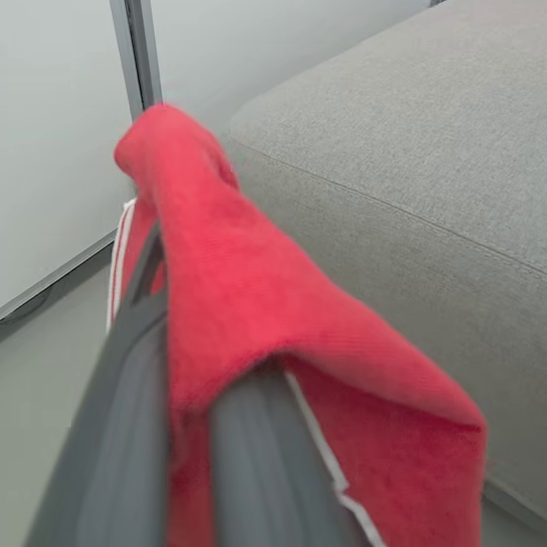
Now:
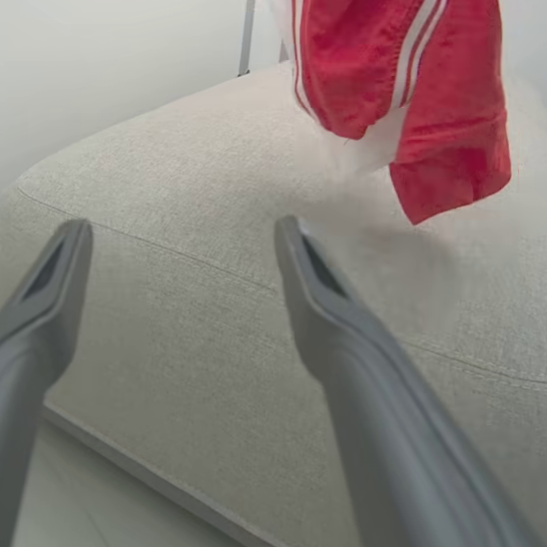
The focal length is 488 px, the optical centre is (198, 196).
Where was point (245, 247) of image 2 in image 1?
[437, 196]
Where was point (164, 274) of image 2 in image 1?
[359, 216]
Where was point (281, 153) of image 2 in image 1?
[482, 100]
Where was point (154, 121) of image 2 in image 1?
[348, 65]
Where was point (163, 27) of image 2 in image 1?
out of view
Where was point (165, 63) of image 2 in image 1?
out of view
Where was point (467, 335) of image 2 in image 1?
out of view
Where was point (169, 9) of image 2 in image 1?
out of view
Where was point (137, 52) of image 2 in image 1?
out of view
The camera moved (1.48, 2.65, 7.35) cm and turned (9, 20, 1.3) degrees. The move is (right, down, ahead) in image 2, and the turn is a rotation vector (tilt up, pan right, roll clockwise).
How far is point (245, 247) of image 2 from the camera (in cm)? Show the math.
In image 1: (437, 196)
Lens distortion: small
Corrected for the turn = (437, 196) rotated by (-9, -20, -1.3) degrees = (252, 267)
Disparity in y = 267 - 247 = 20 px
Pixels from centre = 267 - 196 = 71 px
Depth = (focal length * move down - pixels from centre * move ahead) / disparity = (488 * 2.65 - 71 * 7.35) / 20 = (1293.2 - 521.85) / 20 = 771.35 / 20 = 38.6 cm
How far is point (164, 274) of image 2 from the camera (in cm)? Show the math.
In image 1: (359, 216)
Lens distortion: small
Corrected for the turn = (359, 216) rotated by (-9, -20, -1.3) degrees = (185, 290)
Disparity in x = 185 - 164 = 21 px
Pixels from centre = 185 - 198 = -13 px
Depth = (focal length * move right - pixels from centre * move ahead) / disparity = (488 * 1.48 - (-13) * 7.35) / 21 = (722.24 - (-95.55)) / 21 = 817.79 / 21 = 38.9 cm
